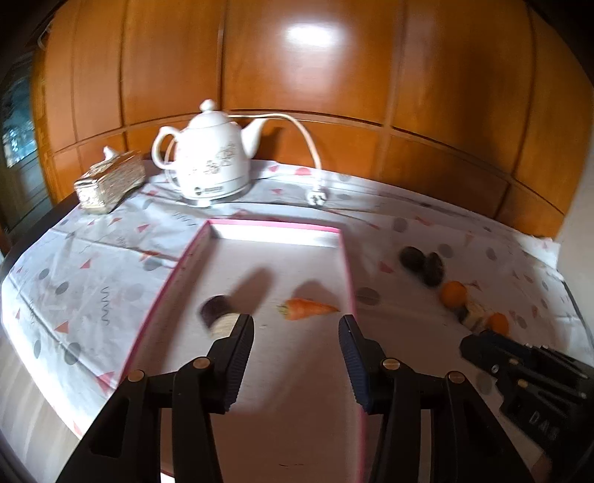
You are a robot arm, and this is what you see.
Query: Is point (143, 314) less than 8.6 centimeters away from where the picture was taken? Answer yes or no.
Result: No.
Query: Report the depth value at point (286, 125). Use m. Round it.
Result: 0.45 meters.
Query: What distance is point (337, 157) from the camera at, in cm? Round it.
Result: 47 centimeters.
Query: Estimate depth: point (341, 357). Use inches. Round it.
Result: 8 inches.
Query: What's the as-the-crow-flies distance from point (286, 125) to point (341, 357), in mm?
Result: 467 millimeters.
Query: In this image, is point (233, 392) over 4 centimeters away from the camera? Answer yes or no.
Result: Yes.
